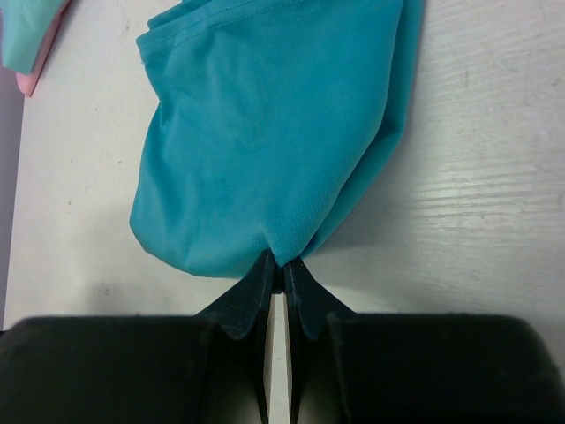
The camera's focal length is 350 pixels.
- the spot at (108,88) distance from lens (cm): 38
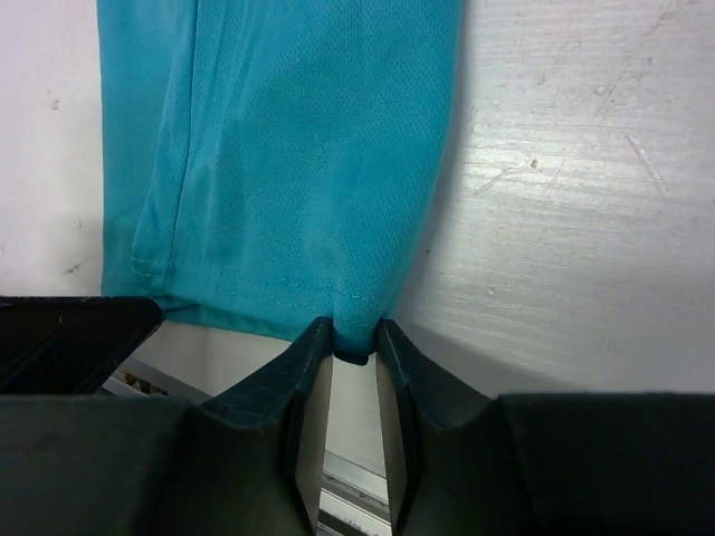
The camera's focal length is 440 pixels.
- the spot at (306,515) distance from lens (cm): 8
